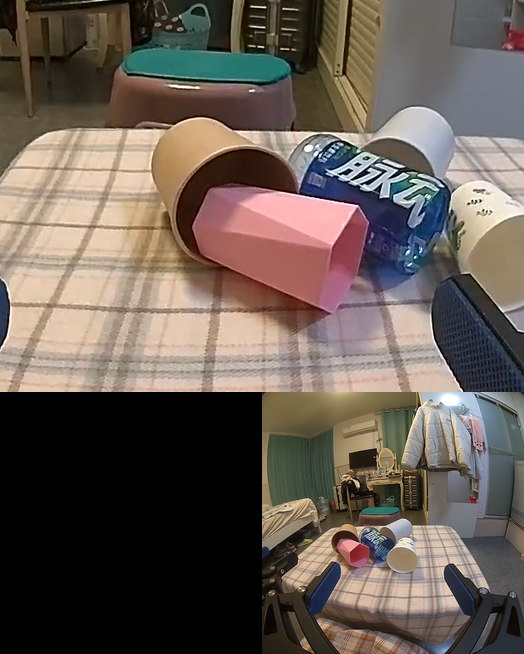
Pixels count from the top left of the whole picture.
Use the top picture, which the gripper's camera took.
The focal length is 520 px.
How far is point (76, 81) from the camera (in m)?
2.36
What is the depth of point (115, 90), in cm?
92.6
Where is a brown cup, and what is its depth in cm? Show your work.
Position in the image: (205, 169)
Endpoints: (169, 212), (252, 144)
Size in pixels = sqrt((252 - 169)^2 + (212 - 144)^2) = 107 px
True size: about 7.0 cm
Depth = focal length * true size / size in pixels = 520 * 7.0 / 107 = 34.0 cm
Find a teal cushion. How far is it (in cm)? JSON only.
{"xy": [208, 67], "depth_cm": 95.8}
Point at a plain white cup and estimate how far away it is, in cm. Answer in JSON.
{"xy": [416, 139], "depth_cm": 37.9}
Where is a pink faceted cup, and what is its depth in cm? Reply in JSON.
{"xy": [289, 240], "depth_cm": 28.6}
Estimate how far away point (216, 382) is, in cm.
25.1
